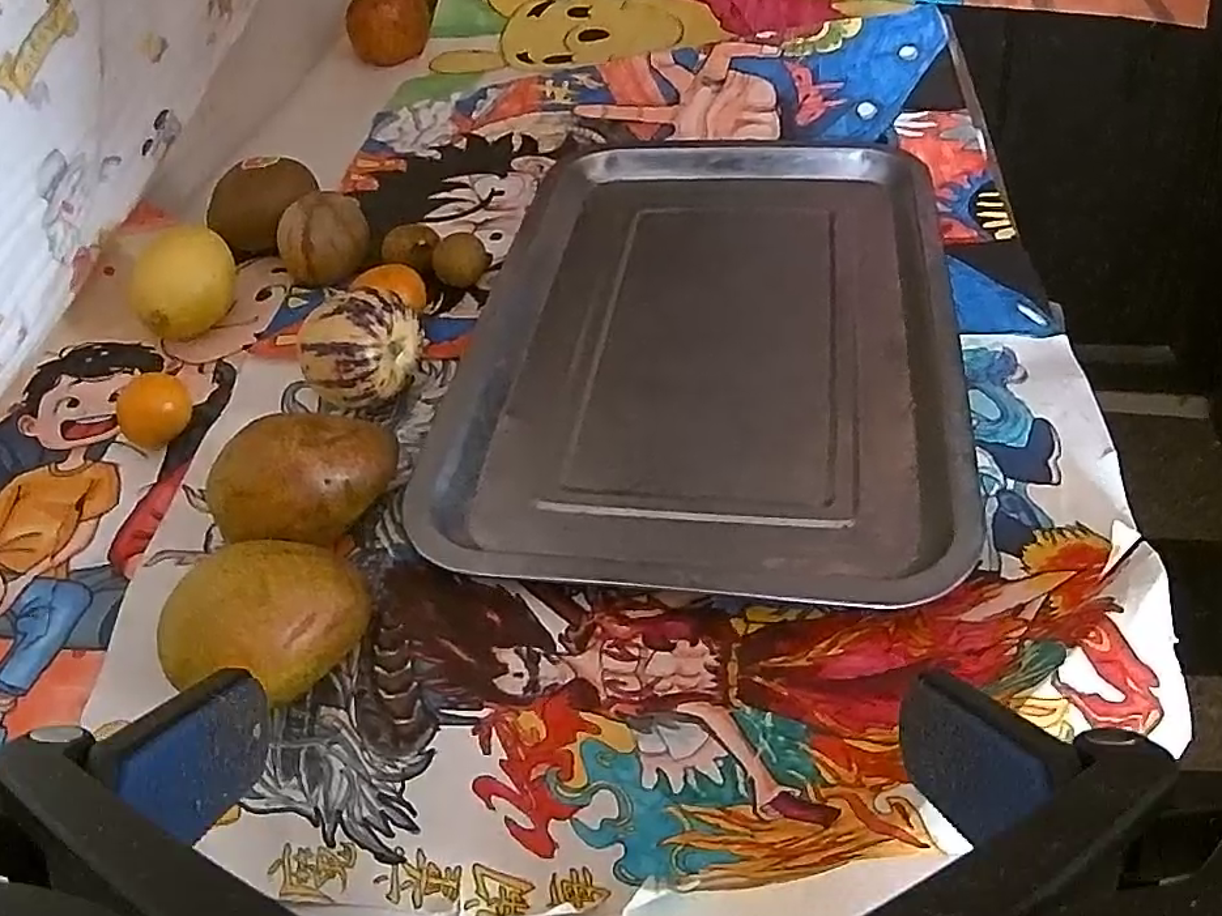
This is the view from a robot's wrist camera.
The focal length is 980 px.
Input: Suppose a fan blew on the striped melon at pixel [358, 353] from the side that faces away from the centre of the picture. Which way would it get pushed, right or left? Answer in JSON.
Output: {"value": "right"}
Input: In the picture, is moving to the striped melon from the centre a move towards or away from the right edge? Answer in JSON.
Output: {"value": "away from"}
